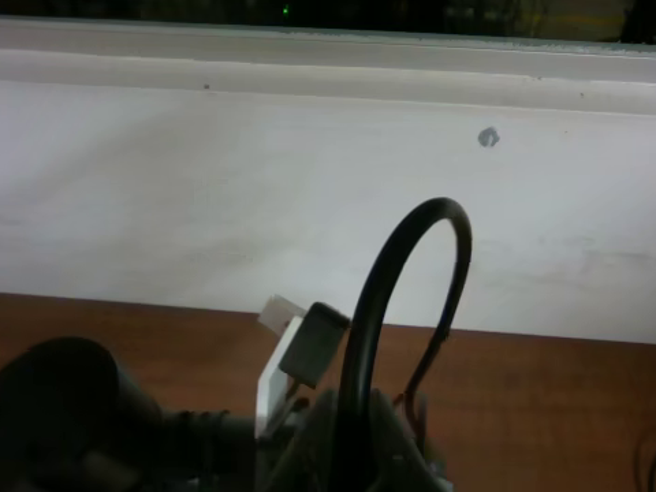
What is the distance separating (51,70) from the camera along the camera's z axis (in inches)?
14.91

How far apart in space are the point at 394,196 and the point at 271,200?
126 mm

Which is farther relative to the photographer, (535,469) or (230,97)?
(535,469)

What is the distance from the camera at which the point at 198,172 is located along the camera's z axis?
0.44 metres

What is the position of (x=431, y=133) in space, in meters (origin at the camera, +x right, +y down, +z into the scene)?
(0.088, -0.096, 0.371)

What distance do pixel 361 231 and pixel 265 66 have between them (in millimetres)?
197

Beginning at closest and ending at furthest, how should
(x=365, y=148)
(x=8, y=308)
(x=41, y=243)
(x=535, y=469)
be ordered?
(x=365, y=148) < (x=535, y=469) < (x=41, y=243) < (x=8, y=308)

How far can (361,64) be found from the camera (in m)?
0.36

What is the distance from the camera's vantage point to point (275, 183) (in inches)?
17.38

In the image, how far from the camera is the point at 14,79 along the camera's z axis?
38.6 cm

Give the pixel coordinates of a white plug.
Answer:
(272, 377)

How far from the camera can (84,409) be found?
0.18 metres

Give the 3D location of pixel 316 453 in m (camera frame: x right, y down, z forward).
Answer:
(-0.002, 0.030, 0.065)

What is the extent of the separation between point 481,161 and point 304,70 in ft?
0.56

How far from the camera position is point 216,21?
38.9 cm

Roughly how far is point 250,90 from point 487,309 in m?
0.41

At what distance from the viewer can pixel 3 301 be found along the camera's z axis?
68.1 centimetres

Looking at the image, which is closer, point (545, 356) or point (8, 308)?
point (545, 356)

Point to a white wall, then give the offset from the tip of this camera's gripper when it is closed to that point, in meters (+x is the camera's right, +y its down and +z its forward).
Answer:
(197, 193), offset (-0.139, -0.089, 0.372)
